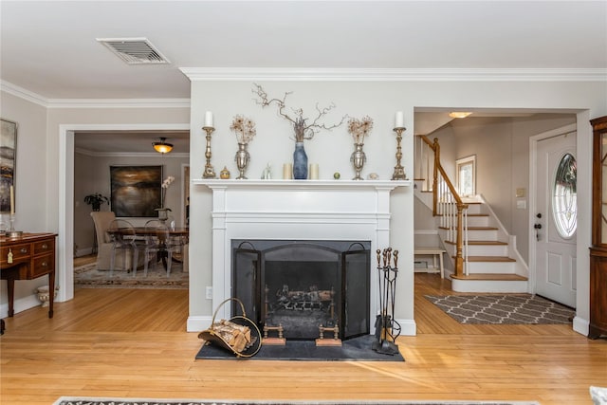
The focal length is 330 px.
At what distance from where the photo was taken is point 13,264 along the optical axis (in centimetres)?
309

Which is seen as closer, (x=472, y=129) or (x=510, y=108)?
(x=510, y=108)

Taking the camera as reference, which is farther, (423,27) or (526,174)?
(526,174)

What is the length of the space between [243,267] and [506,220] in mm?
4228

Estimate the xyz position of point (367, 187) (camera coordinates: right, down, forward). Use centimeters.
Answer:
(57, -14, 299)

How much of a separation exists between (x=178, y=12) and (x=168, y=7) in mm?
77

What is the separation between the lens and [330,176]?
314 cm

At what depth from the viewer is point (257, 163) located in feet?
10.4

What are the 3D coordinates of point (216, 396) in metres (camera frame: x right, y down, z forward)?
(-0.54, 1.22, 2.09)

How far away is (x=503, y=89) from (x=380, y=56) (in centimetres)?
127

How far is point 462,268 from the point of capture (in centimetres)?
479

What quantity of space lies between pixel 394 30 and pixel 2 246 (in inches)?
148

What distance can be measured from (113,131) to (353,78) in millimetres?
2961

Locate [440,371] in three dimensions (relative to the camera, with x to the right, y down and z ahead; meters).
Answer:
(0.99, 1.22, 2.42)

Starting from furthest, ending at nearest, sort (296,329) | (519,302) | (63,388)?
(519,302)
(296,329)
(63,388)

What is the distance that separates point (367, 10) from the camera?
2141 millimetres

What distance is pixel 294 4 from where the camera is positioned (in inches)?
81.7

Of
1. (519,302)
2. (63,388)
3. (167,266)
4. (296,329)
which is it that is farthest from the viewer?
(167,266)

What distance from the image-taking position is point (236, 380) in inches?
90.1

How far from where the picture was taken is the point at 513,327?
3.27 m

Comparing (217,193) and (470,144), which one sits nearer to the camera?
(217,193)

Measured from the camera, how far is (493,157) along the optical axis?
5441 mm

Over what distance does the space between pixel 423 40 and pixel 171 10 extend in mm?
1797
